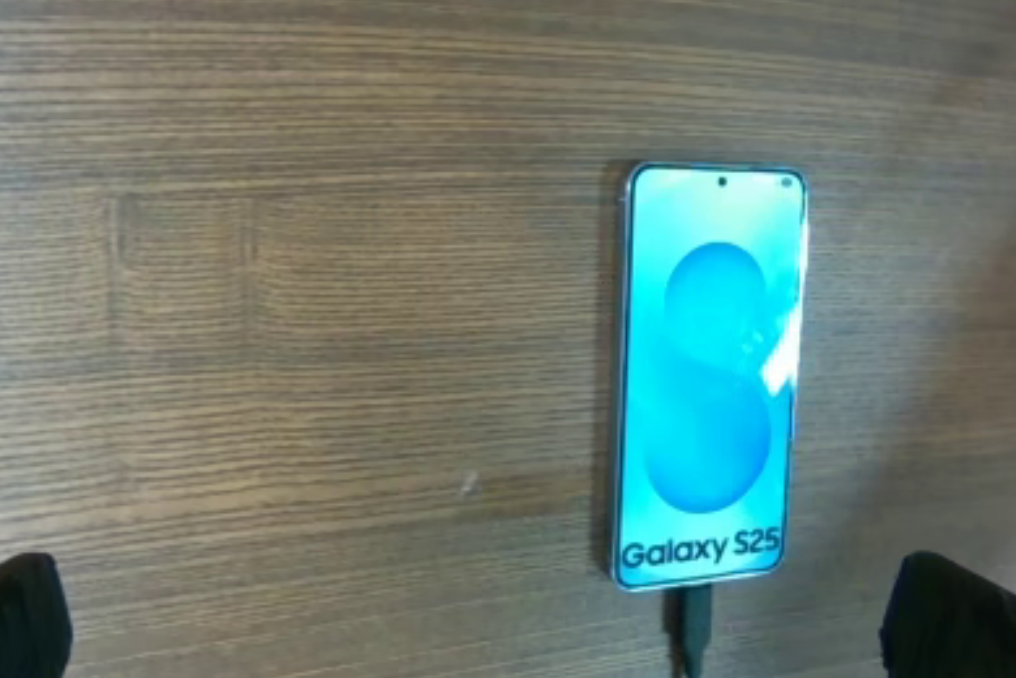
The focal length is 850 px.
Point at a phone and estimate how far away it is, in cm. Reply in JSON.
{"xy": [709, 217], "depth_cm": 28.7}
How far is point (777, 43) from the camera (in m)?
0.299
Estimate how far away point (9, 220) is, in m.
0.227
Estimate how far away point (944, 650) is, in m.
0.084
